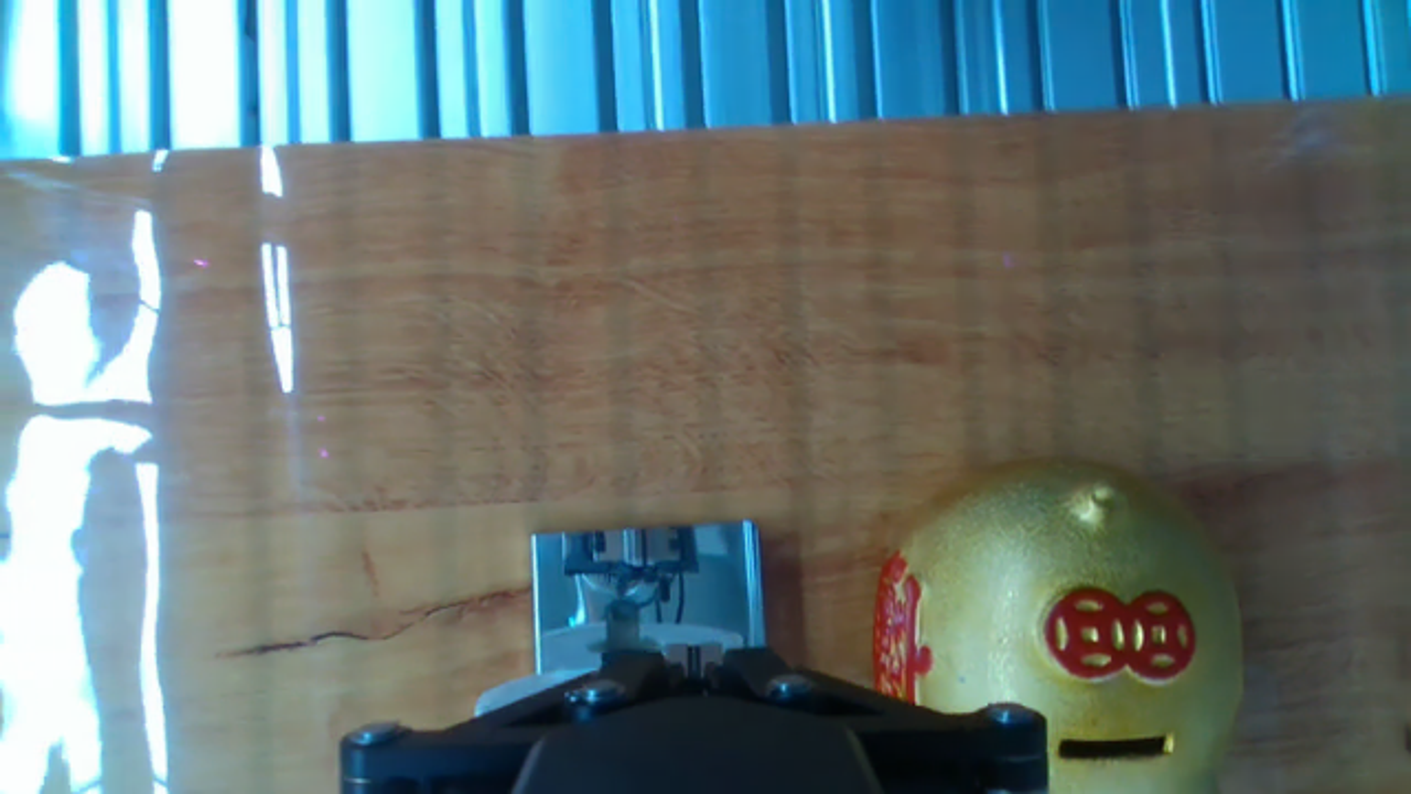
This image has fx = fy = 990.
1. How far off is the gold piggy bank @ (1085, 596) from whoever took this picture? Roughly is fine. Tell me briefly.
Estimated at 328 mm.
